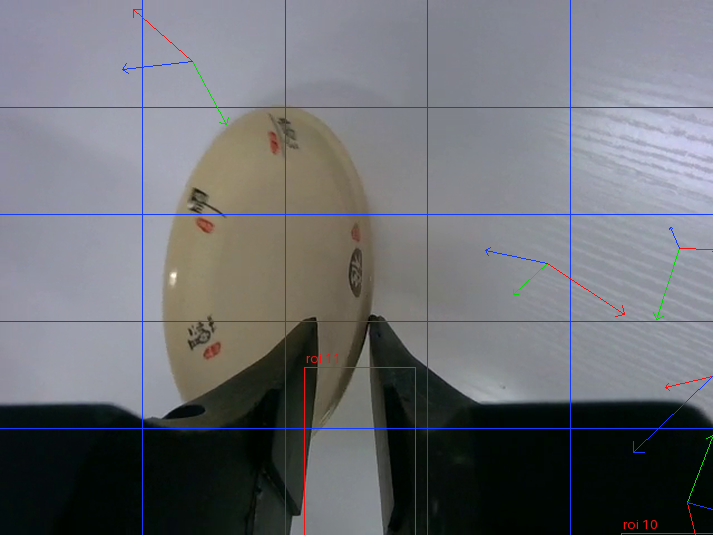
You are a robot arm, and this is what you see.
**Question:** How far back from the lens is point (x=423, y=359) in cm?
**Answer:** 19.9

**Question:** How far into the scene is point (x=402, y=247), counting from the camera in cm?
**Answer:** 19.8

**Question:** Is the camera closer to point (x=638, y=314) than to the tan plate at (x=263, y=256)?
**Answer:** Yes

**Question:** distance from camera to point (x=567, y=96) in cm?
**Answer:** 17.0

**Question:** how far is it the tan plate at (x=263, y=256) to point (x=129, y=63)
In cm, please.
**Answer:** 13.9

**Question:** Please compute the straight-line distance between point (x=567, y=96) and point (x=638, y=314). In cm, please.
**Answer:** 8.9

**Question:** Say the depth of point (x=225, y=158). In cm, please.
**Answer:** 21.4

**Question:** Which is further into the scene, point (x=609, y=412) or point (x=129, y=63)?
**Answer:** point (x=129, y=63)

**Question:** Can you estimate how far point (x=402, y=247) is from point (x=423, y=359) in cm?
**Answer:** 5.1

